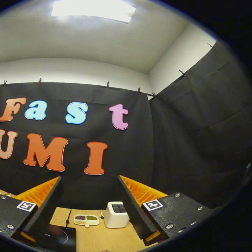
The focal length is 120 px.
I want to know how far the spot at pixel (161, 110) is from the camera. Roughly 96.9 cm.
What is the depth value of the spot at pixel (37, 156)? The spot at pixel (37, 156) sits about 54.0 cm away.
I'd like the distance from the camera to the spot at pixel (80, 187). Close to 60.5 cm.
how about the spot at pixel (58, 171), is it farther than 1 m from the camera No
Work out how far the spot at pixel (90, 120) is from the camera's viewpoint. Maybe 76.3 cm.
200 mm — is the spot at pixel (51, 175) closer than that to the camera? No
